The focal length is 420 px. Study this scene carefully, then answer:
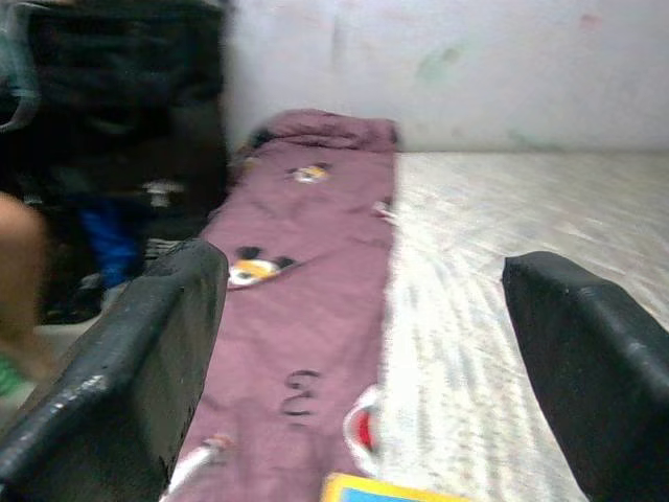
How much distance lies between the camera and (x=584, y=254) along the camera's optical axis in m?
0.821

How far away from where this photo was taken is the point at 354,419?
49.9 centimetres

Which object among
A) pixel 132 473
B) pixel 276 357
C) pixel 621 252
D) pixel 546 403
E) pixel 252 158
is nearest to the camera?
pixel 132 473

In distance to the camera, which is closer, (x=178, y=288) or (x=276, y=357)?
(x=178, y=288)

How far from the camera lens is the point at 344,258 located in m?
0.815

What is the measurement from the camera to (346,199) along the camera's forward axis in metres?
1.020

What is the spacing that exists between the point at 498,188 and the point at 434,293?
1.633ft

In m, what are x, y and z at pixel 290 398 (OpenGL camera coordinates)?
(-0.054, -0.191, -0.529)

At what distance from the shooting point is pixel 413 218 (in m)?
0.975

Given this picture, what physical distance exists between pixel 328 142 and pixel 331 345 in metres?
0.825

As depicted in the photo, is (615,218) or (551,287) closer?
(551,287)

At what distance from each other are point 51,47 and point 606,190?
1351 mm

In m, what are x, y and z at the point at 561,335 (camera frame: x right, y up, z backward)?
(0.042, -0.016, -0.078)

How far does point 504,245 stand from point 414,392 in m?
0.437

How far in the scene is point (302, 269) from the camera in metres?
0.794

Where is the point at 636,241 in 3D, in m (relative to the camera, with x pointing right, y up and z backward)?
(0.614, 0.009, -0.854)

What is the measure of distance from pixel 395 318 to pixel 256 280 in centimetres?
26.1

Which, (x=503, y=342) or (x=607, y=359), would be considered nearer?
(x=607, y=359)

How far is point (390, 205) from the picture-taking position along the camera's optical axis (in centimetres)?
102.7

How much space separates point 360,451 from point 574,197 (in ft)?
2.857

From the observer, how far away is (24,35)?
36.95 inches

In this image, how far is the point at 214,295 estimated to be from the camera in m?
0.091

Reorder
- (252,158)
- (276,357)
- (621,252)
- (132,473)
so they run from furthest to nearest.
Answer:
(252,158)
(621,252)
(276,357)
(132,473)
